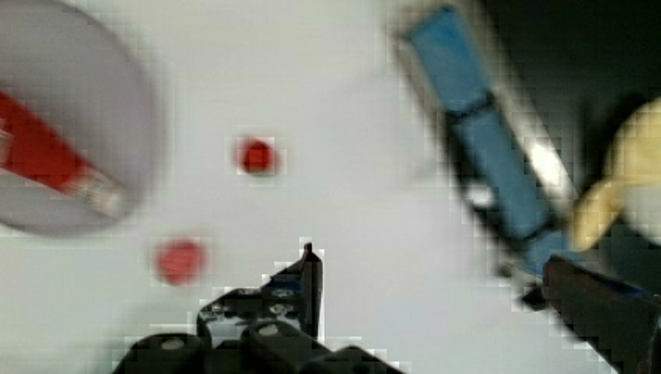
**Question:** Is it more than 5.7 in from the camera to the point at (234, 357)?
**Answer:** no

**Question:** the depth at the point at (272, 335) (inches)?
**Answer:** approximately 3.9 in

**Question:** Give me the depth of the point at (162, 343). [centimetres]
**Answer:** approximately 9.5 cm

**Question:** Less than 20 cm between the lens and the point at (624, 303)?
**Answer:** yes

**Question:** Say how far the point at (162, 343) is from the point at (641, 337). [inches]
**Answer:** approximately 4.5 in

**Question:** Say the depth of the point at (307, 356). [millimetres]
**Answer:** approximately 92 mm

